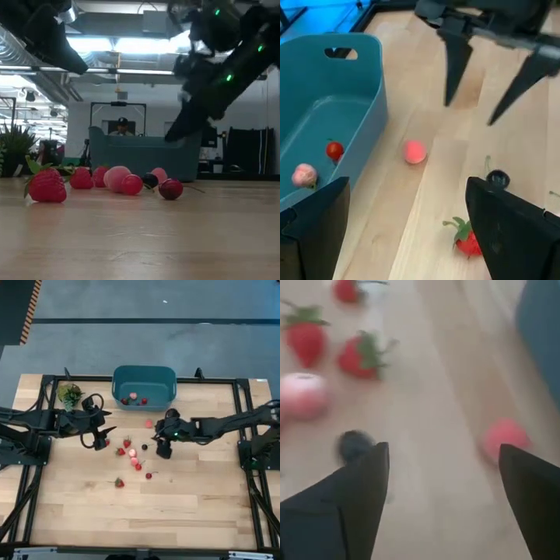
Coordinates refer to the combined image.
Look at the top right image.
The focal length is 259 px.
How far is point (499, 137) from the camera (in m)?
0.347
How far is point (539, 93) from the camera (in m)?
0.375
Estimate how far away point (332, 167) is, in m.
0.381
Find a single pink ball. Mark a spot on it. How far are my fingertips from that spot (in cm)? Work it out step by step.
Where the fingertips would meet: at (408, 190), depth ≈ 11.0 cm
Single pink ball: at (415, 153), depth ≈ 34.1 cm
Forward = object depth - fingertip depth = 34.1 - 11.0 = 23.1 cm
Right of the fingertips ≈ 3.0 cm
Down from the fingertips ≈ -0.9 cm
Distance = sqrt(forward^2 + right^2 + down^2) = sqrt(23.1^2 + 3.0^2 + (-0.9)^2) = 23.3 cm
